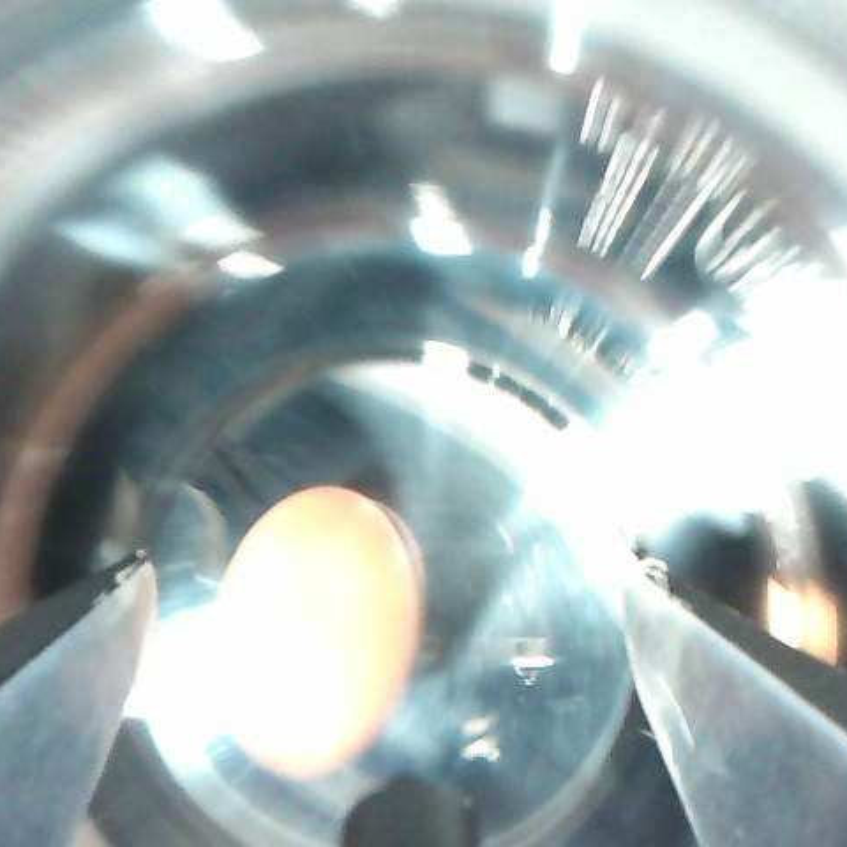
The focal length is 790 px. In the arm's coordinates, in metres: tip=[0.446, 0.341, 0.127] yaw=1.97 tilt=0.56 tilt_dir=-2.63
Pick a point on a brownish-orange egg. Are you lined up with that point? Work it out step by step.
Brownish-orange egg: at (322, 583)
Going straight down, the gripper lands at: (418, 572)
Error right in the image: about -0.026 m
Error up in the image: about -0.003 m
Image right, in the arm's axes = (cos(yaw), sin(yaw)) = (cos(1.97), sin(1.97)) = (-0.389, 0.921)
Image up, in the arm's axes = (-sin(yaw), cos(yaw)) = (-0.921, -0.389)
Move = error right * image right + error up * image up = -0.026 * (-0.389, 0.921) + (-0.003) * (-0.921, -0.389) = (0.013, -0.023) m
Goal = tip + move = (0.446, 0.341) + (0.013, -0.023) = (0.459, 0.318) m
Length of the move = sqrt(0.013^2 + (-0.023)^2) = 0.026 m
Lined up (within 0.02 m)? 0.026 >= 0.02, so no
